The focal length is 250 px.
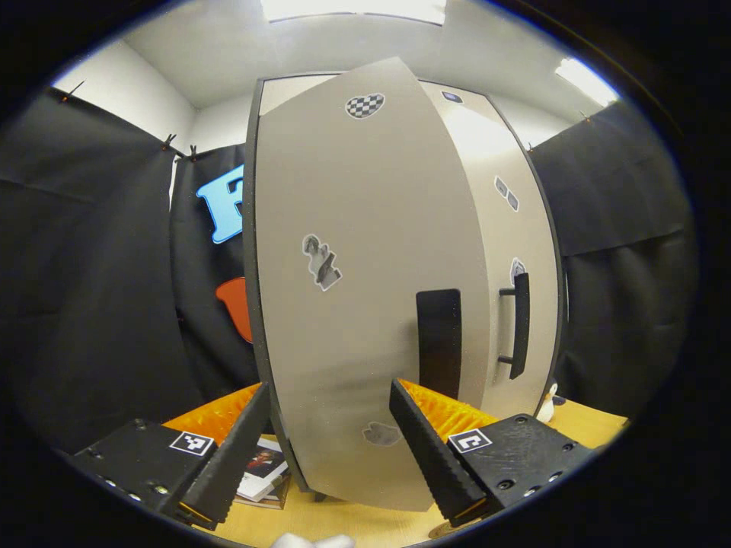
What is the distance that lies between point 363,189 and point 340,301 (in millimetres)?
117

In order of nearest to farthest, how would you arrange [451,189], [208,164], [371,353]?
1. [451,189]
2. [371,353]
3. [208,164]

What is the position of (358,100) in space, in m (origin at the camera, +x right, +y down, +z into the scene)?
(0.000, -0.218, 0.206)

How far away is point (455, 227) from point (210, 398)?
103.0 cm

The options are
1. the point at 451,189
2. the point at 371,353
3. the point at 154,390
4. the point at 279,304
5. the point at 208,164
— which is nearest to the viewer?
the point at 451,189

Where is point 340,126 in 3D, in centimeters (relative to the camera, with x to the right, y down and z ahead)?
(-2.1, -18.0, 21.9)

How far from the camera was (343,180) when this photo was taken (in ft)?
0.724

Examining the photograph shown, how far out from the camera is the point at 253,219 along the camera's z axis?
27.7 centimetres

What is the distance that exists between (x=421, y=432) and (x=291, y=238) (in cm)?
23.1

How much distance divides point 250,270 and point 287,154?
0.168m

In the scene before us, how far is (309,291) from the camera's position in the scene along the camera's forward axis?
242mm

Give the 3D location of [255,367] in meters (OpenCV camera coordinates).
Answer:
(-0.401, 0.397, 0.792)

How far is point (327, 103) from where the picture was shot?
0.225 metres

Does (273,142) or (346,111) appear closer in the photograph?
(346,111)

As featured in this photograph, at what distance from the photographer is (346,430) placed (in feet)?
0.735

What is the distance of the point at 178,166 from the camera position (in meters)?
0.699

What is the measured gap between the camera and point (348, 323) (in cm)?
22.1

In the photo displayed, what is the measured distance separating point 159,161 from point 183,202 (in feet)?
0.750

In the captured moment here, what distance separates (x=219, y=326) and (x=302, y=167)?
0.771m

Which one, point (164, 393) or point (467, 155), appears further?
point (164, 393)

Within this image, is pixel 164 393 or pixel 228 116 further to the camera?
pixel 228 116

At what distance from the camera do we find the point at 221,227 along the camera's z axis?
768 mm

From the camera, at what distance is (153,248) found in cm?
58.0
